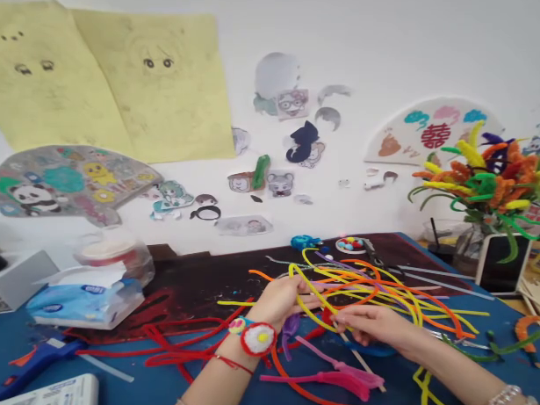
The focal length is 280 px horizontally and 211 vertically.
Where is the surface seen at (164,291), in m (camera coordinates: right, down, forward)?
(-0.206, 0.233, 0.525)

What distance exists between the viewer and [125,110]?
556 millimetres

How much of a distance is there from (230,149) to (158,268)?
384 mm

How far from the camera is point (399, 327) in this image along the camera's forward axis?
0.31m

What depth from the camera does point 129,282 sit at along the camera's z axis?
473 mm

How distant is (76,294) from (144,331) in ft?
0.47

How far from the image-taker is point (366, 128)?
624mm

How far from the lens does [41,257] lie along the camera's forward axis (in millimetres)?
669

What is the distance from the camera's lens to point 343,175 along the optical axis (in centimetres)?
67.1

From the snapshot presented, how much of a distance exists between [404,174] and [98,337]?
29.65 inches

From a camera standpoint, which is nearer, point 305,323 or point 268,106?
point 305,323

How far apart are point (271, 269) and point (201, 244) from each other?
216mm

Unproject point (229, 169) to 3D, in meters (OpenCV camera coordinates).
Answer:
(-0.086, -0.090, 0.629)

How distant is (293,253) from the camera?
65.4 cm

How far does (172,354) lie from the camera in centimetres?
37.1

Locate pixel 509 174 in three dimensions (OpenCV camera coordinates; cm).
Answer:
(34.6, -5.2, 39.7)

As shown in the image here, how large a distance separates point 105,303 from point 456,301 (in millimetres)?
589

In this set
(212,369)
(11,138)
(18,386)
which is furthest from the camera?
(11,138)

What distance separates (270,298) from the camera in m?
0.31

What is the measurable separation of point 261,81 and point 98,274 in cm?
53.5

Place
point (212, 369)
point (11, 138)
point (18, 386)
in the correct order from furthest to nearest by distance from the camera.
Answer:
1. point (11, 138)
2. point (18, 386)
3. point (212, 369)

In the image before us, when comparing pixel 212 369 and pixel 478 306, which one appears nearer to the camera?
pixel 212 369

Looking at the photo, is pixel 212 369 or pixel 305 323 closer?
pixel 212 369
